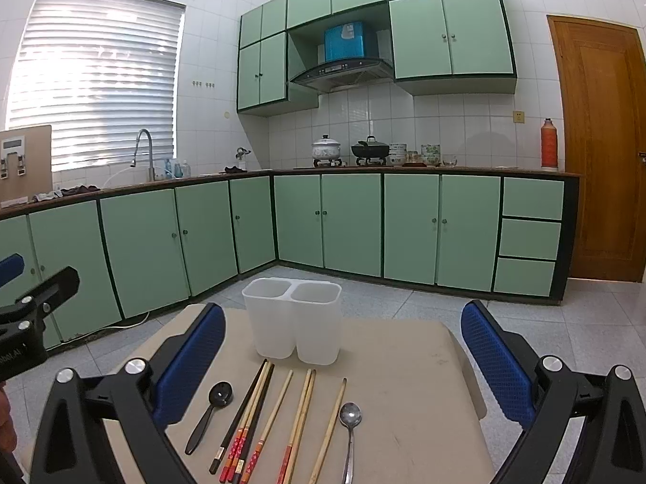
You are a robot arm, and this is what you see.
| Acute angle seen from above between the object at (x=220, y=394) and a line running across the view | 82 deg |
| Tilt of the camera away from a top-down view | 75 deg |
